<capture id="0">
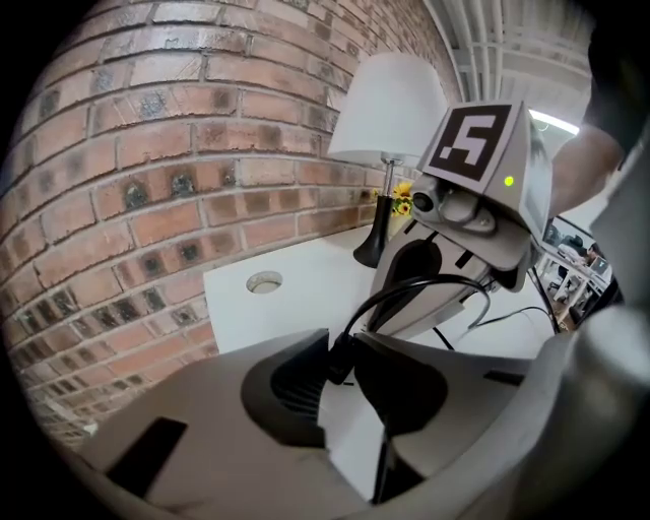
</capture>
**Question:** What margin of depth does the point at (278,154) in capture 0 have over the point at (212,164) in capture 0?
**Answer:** 0.066 metres behind.

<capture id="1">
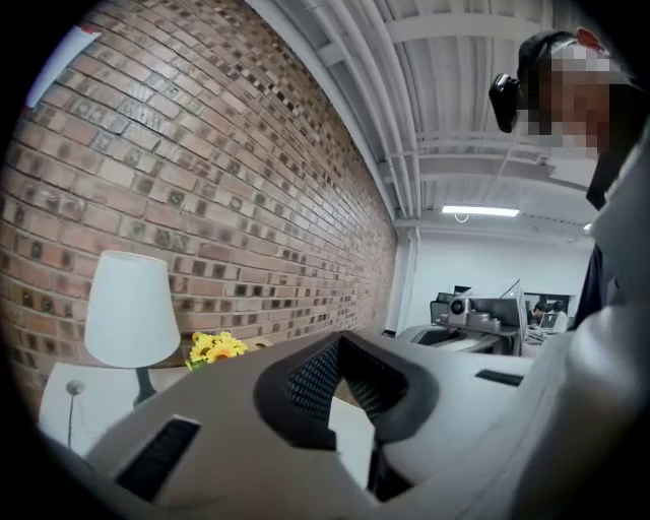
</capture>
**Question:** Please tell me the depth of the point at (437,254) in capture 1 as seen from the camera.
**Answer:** Approximately 2.883 metres.

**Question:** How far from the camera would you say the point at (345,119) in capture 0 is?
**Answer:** The point at (345,119) in capture 0 sits about 0.170 metres away.

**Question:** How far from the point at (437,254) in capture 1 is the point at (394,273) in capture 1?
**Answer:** Around 1.021 metres, point to point.

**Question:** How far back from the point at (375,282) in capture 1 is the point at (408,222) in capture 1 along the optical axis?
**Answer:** Just about 0.806 metres.

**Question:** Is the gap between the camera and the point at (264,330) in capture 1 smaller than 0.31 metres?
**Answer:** no

